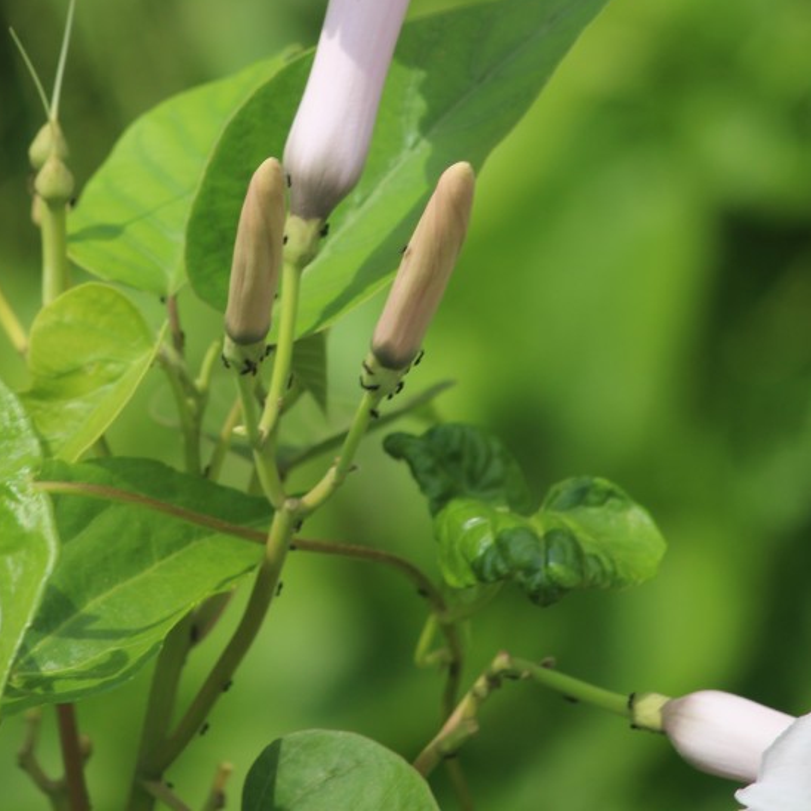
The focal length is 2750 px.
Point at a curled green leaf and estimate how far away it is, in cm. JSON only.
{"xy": [551, 542], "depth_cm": 29.4}
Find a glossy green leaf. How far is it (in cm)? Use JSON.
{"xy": [409, 135], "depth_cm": 33.1}
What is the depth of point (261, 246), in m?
0.292
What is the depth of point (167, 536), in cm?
29.1
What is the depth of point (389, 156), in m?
0.331
